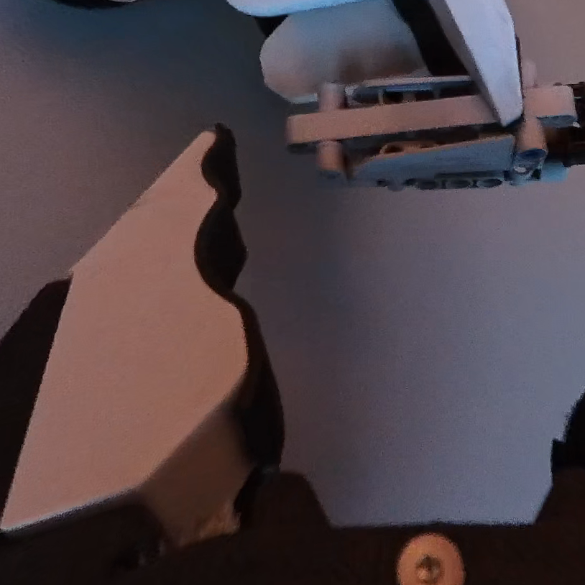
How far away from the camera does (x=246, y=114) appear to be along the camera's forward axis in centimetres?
19.9

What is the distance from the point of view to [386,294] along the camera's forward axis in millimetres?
195

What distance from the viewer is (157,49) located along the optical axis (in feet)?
0.644

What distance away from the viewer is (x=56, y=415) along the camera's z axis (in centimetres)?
8.1

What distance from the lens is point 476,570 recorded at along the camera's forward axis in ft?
0.178
